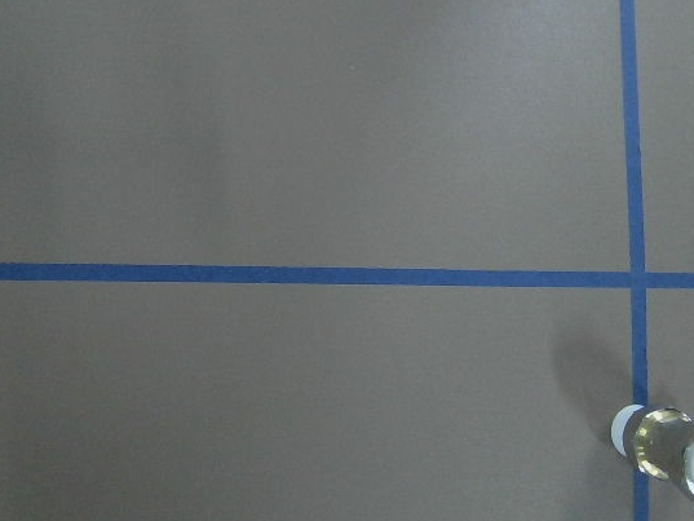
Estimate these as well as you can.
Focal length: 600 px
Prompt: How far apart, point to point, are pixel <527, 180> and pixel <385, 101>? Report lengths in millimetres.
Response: 101

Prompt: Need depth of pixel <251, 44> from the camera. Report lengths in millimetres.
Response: 361

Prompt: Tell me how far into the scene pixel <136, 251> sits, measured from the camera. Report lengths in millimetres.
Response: 353

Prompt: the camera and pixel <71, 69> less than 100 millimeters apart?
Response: no

